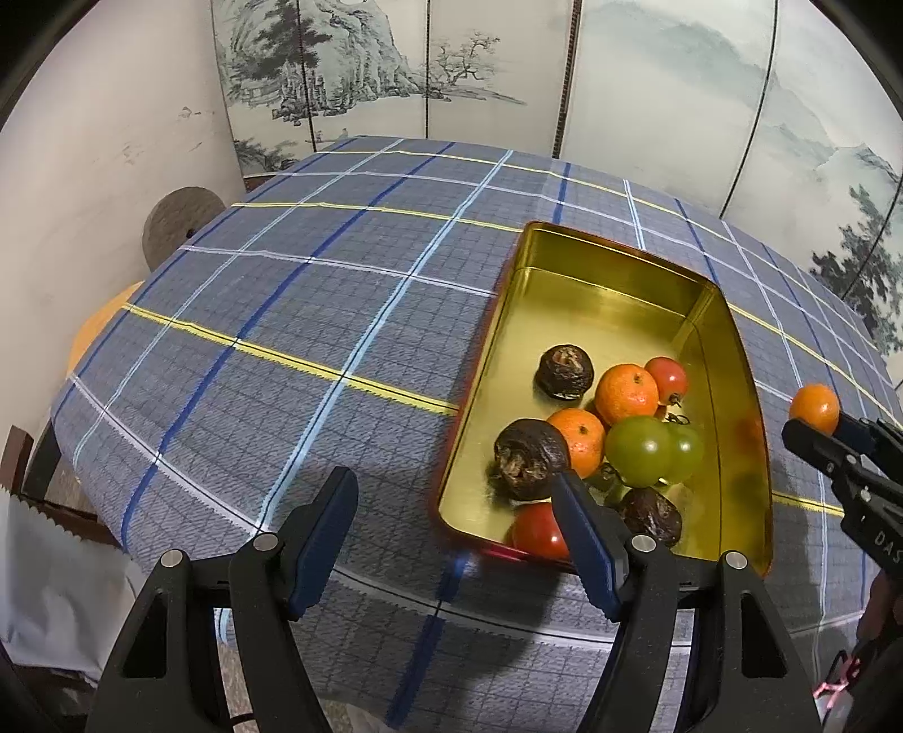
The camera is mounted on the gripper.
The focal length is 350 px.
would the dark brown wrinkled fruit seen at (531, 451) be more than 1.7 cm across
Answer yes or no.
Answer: Yes.
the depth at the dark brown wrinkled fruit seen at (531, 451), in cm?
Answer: 14.8 cm.
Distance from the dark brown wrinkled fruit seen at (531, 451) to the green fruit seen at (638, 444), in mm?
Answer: 53 mm.
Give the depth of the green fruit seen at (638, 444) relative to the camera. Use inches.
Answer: 5.7 in.
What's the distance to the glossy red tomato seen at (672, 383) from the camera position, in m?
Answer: 0.187 m.
